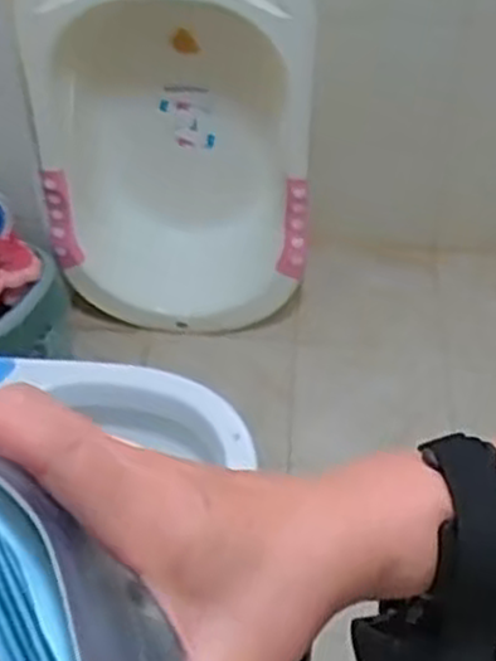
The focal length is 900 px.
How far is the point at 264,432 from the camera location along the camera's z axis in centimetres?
179.5

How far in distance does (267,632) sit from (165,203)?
5.075ft

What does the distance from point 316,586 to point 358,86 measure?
155.5 centimetres

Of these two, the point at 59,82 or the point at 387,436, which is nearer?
the point at 59,82

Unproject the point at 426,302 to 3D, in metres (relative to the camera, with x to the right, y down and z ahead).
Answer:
(0.384, -0.062, 1.939)

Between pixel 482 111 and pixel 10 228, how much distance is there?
3.217 ft

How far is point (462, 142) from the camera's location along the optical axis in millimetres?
1898

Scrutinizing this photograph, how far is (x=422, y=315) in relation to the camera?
6.290ft

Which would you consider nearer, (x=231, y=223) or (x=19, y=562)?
(x=19, y=562)

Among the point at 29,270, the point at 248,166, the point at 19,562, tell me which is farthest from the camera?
the point at 248,166

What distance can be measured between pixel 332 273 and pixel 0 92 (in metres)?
0.769

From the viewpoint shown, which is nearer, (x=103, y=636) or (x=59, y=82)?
(x=103, y=636)

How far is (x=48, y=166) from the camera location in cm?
168.7

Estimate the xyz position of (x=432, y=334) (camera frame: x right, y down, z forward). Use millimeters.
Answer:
(386, 5, 1889)

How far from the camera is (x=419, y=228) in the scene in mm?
2012

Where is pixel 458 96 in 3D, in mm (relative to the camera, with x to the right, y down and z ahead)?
(433, -480, 1801)

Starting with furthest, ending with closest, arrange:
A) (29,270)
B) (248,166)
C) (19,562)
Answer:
(248,166) → (29,270) → (19,562)

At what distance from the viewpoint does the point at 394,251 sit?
201.1cm

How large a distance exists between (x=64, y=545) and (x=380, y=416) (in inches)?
59.43

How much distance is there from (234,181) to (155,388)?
0.618 m

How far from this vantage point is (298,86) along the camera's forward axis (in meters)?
1.565

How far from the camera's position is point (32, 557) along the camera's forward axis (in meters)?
0.284

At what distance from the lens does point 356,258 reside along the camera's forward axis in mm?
2001
